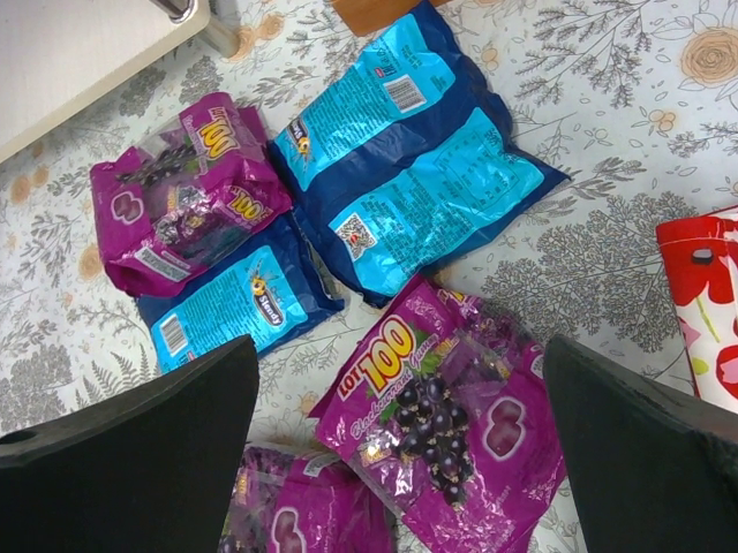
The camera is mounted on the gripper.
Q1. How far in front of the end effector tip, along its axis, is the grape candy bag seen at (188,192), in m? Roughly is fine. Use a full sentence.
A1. Looking down the gripper's axis, the fingertips are behind the grape candy bag seen at (188,192) by 0.21 metres.

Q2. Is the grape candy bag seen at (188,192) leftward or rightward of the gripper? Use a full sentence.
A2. In this image, the grape candy bag seen at (188,192) sits on the gripper's left.

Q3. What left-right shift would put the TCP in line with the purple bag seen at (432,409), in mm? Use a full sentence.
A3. The off-center distance of the purple bag seen at (432,409) from the gripper centerline is 20 millimetres right.

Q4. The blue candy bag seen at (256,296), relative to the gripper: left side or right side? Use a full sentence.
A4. With respect to the fingers, the blue candy bag seen at (256,296) is located on the left.

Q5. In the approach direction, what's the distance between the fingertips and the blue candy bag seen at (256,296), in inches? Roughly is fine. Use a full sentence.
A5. To be level with the blue candy bag seen at (256,296), the gripper must still advance 7 inches.

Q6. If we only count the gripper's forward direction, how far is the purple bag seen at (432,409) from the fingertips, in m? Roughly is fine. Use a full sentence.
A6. The approach depth from the fingertips to the purple bag seen at (432,409) is about 0.06 metres.

